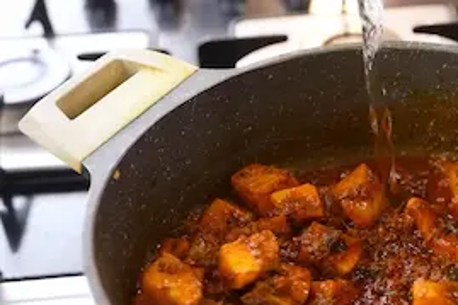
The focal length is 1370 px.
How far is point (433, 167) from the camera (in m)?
0.737
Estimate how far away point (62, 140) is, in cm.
61.7
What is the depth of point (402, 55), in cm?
70.0
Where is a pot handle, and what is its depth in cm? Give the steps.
Location: (101, 103)
Endpoints: (34, 140), (176, 58)
Apparent span = sqrt((176 - 34)^2 + (140 - 58)^2) = 164 px
Actual span ≈ 7.6 cm
Depth = focal length * actual span / apparent span = 1370 * 7.6 / 164 = 63.5 cm
